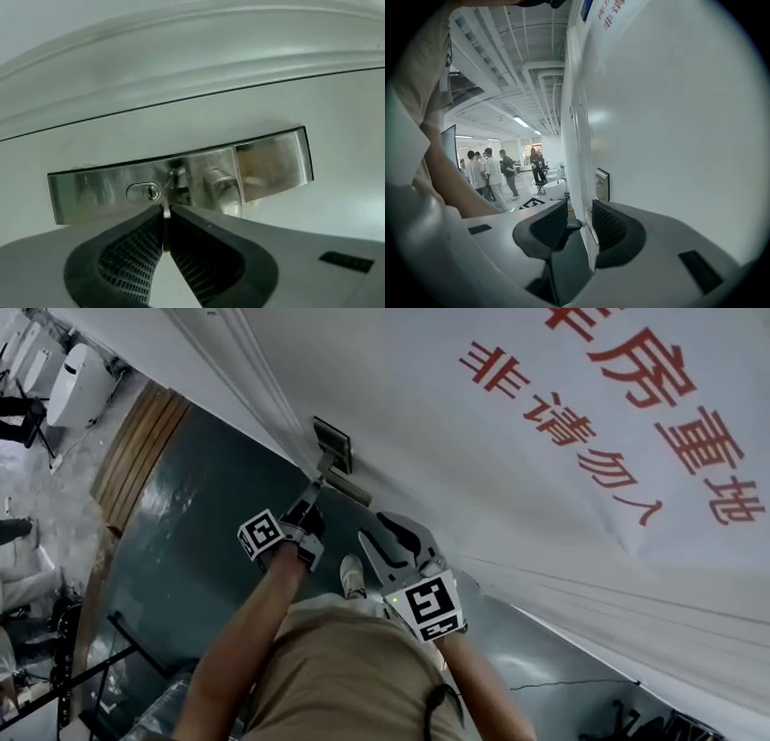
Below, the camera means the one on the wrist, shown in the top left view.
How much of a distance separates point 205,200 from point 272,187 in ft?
0.25

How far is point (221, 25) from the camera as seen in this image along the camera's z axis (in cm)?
15.9

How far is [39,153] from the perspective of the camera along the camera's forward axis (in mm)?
166

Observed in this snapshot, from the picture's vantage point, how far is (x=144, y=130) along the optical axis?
0.18 meters

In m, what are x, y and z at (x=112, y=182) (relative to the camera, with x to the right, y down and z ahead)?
(-0.086, 0.033, 0.172)

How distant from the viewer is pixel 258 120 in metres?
0.19

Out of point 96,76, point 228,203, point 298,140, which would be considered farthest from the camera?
point 298,140

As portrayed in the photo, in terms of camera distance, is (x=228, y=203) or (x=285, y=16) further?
(x=285, y=16)

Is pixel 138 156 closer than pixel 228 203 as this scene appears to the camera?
No

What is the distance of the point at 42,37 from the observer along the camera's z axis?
0.443 ft

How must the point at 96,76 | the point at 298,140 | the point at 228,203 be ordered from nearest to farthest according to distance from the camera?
the point at 228,203, the point at 96,76, the point at 298,140

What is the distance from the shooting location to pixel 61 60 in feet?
0.47

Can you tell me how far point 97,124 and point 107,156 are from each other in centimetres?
3.9

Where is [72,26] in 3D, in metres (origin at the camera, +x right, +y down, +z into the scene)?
(-0.144, -0.154, 0.139)

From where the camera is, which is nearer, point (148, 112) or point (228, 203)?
point (228, 203)

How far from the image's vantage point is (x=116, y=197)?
173mm

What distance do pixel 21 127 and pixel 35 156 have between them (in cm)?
4.7

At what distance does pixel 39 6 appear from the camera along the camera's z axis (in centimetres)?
13.4

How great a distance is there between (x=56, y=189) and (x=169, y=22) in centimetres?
23.9

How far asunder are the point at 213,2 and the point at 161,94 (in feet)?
0.42

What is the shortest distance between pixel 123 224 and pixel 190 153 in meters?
0.11

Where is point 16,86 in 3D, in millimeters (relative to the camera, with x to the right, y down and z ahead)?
(-231, -80, 140)

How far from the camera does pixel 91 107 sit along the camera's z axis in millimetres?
166
